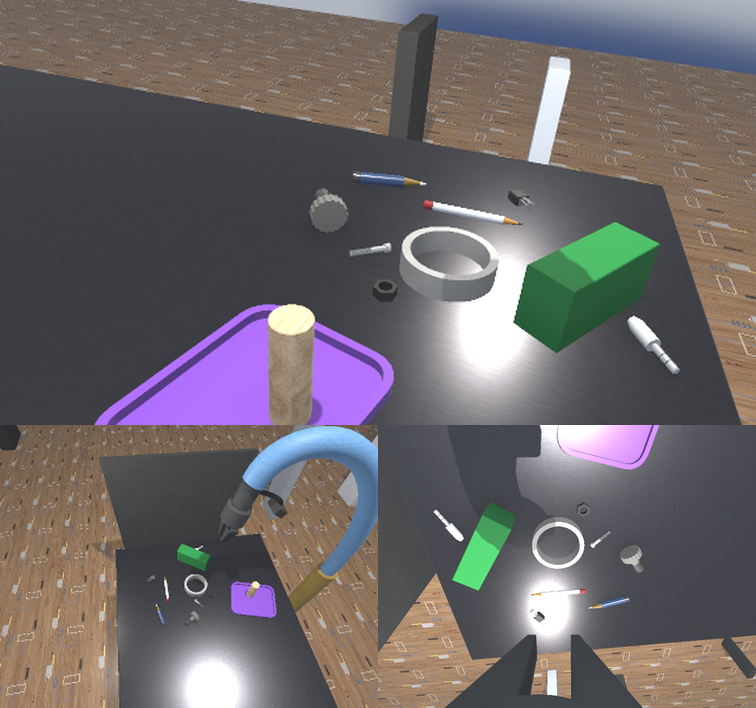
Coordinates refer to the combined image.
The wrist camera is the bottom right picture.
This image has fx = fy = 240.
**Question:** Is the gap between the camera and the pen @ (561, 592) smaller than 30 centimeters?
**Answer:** No.

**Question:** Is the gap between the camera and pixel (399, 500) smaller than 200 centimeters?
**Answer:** Yes.

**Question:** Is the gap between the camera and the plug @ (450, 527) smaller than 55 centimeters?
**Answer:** Yes.

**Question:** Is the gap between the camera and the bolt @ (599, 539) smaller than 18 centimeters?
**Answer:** No.

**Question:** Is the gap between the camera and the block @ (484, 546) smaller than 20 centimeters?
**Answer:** No.

